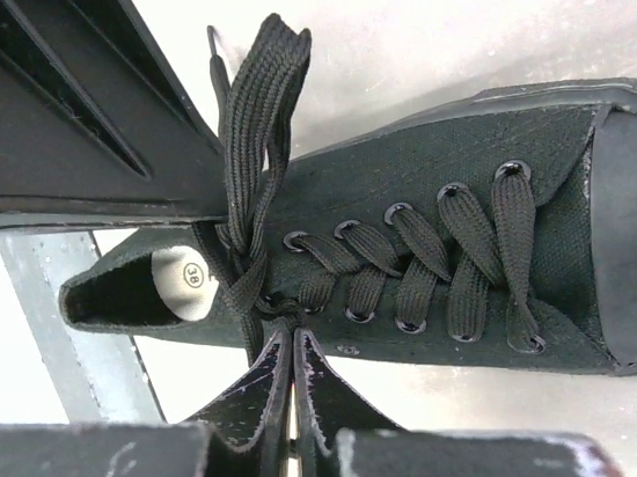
The gap between the jaw tips and the shoe at pixel (493, 229) is about 7 centimetres.
